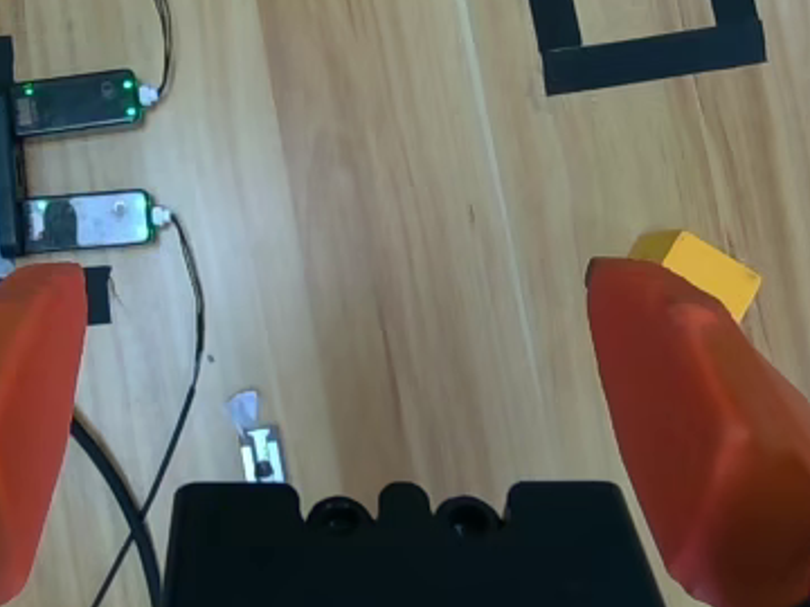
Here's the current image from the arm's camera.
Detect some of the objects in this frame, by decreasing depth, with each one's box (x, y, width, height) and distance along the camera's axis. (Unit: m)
small metal latch: [241, 427, 47, 56], 0.370 m
yellow block: [630, 229, 133, 92], 0.347 m

